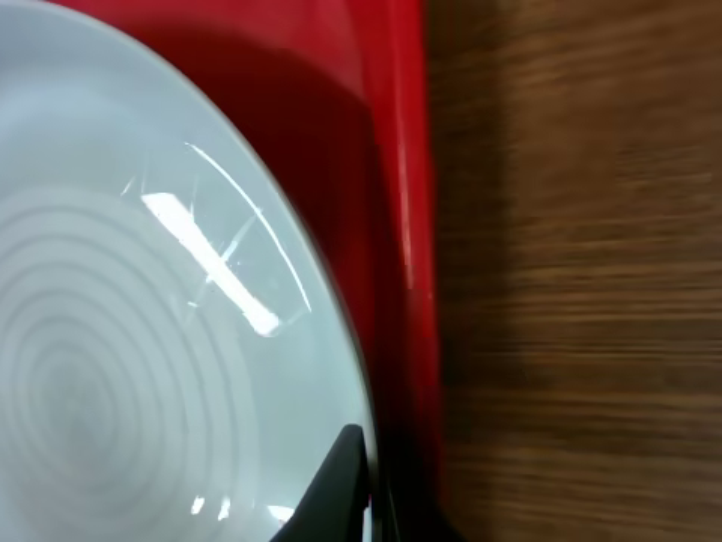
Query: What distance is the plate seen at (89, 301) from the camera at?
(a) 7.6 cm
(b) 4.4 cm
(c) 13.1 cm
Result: c
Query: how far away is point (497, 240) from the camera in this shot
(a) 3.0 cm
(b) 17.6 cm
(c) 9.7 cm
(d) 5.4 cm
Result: c
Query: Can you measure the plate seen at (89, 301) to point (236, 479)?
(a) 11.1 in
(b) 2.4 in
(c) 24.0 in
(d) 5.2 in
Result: b
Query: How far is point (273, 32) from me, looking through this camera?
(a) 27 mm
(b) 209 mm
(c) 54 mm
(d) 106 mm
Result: d
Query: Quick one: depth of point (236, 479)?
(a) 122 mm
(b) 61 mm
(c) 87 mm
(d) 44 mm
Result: a
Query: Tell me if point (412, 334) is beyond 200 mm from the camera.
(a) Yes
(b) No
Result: b
